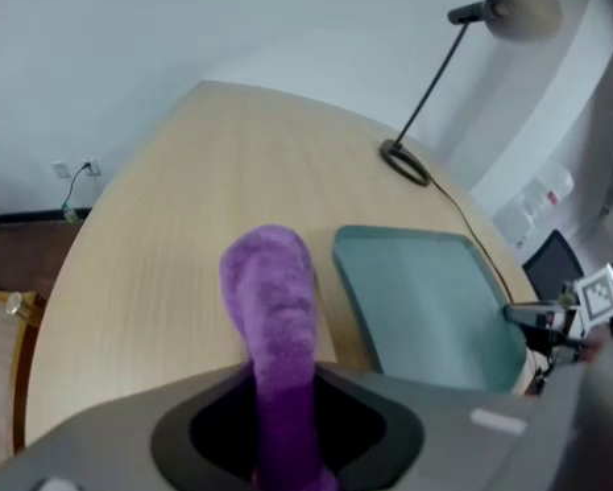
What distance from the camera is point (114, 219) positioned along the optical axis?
4.92 inches

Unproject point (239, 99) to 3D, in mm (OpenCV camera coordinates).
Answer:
(-153, -374, 427)

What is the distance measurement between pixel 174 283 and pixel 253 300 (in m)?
0.069

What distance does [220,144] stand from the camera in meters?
0.256

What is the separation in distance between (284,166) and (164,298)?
0.227 meters

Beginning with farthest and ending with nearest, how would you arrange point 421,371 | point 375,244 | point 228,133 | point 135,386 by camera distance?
point 228,133
point 375,244
point 421,371
point 135,386

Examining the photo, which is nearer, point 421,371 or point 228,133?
point 421,371

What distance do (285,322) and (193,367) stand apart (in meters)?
0.065

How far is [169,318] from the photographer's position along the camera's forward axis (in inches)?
4.03

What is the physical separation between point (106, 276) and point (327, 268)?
7.15 inches

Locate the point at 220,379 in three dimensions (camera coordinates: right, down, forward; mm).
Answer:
(-36, 60, 71)

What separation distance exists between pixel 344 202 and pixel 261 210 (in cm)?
12.0

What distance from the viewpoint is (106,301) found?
0.088 m

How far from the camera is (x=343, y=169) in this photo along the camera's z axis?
1.093ft

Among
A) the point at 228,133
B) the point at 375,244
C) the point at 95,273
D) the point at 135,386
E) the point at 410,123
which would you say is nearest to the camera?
the point at 135,386

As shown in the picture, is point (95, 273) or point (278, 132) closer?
point (95, 273)

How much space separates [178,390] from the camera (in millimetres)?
55

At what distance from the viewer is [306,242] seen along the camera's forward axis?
19.0cm

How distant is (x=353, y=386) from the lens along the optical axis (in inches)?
2.86

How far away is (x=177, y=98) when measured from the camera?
523 mm

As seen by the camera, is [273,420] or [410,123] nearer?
[273,420]

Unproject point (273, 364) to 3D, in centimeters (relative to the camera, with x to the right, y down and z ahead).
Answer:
(-1.5, 5.9, 8.7)
